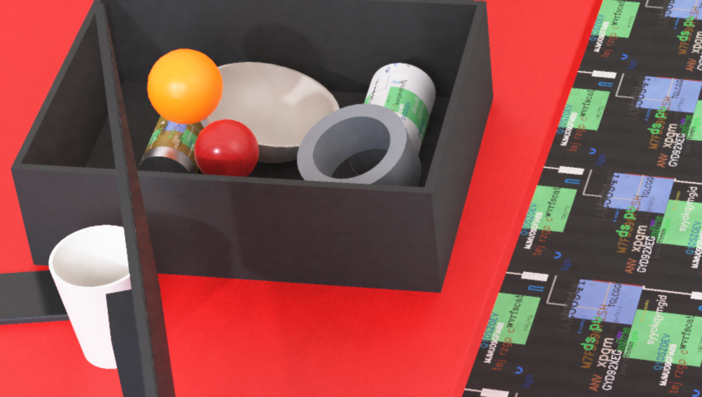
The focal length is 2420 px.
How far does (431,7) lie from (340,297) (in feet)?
1.08

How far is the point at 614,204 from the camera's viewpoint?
11.182 ft

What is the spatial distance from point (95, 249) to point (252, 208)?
148mm

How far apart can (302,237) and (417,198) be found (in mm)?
126

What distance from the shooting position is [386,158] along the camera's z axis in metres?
2.23

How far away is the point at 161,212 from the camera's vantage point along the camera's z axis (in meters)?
2.25

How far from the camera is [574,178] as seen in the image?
3.46 m

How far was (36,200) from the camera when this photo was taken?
7.456 ft

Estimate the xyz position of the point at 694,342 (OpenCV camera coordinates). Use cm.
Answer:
(45.1, 19.0, 317.6)

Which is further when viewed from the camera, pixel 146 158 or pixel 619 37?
pixel 619 37

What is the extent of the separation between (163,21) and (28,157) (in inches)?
10.74

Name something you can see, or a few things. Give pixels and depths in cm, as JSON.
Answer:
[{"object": "bowl", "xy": [272, 106], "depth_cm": 245.2}]

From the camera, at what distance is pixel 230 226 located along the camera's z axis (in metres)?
2.24

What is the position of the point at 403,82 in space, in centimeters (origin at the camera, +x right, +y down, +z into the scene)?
(5.2, -11.5, 238.4)

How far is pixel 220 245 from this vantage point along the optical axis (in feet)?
7.42

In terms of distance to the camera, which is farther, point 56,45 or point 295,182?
point 56,45

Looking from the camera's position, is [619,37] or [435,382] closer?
[435,382]

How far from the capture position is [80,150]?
2.42 metres
